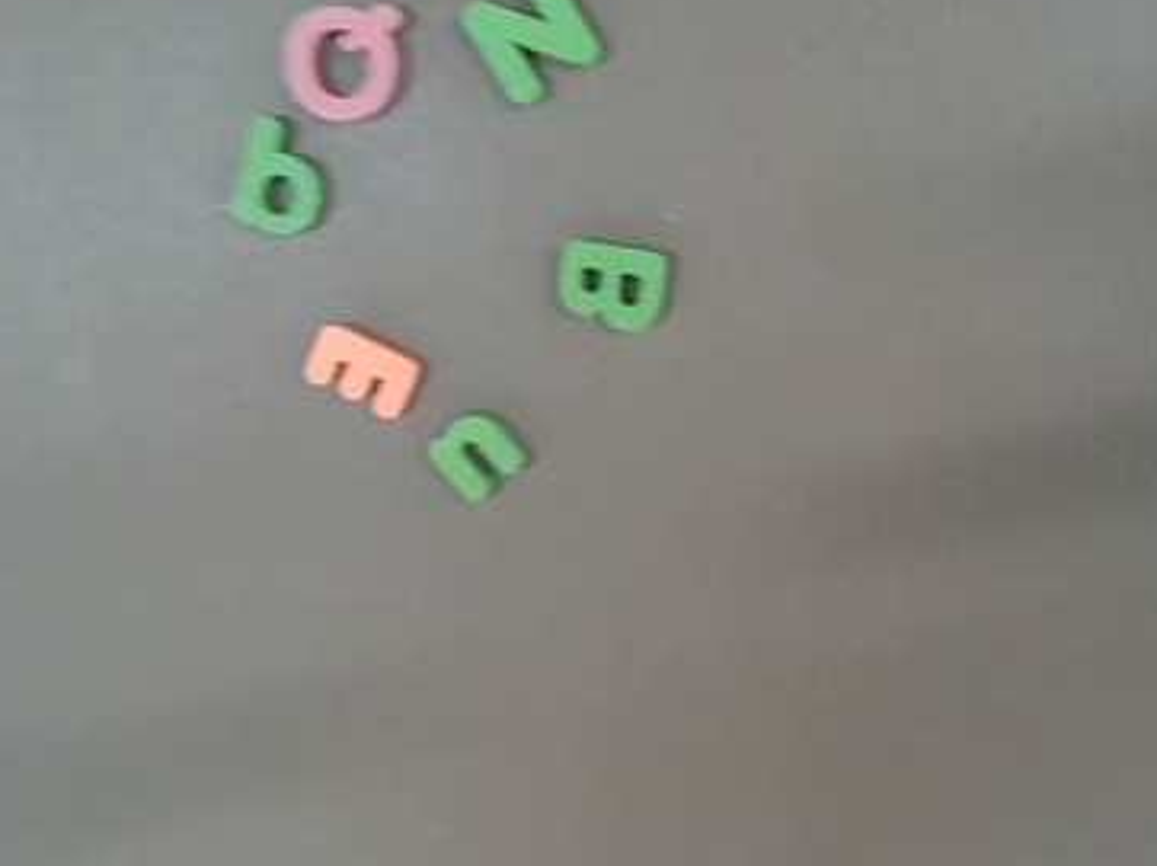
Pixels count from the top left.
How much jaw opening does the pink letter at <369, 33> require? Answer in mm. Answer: 36 mm
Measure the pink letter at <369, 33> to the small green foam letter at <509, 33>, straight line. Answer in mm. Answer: 41 mm
